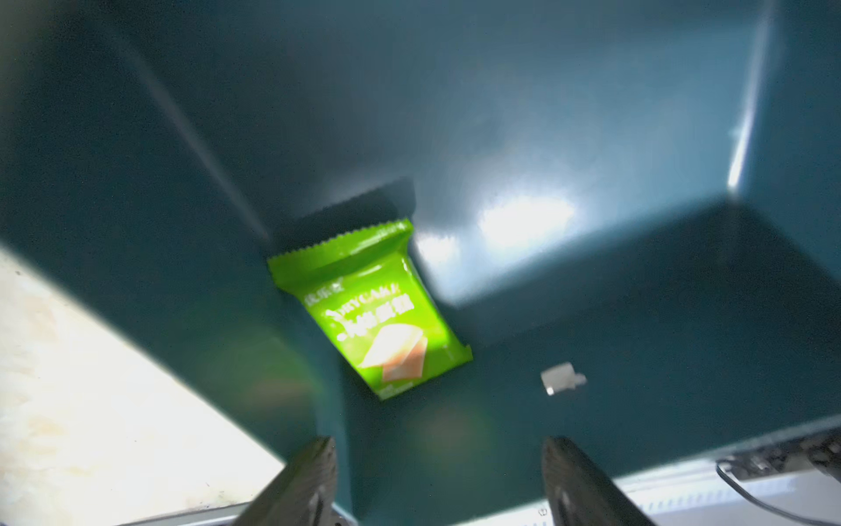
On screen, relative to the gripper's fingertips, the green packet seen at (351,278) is higher.
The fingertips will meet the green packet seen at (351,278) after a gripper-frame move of 1 inch left, 1 inch up and 2 inches forward.
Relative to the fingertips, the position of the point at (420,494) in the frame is lower.
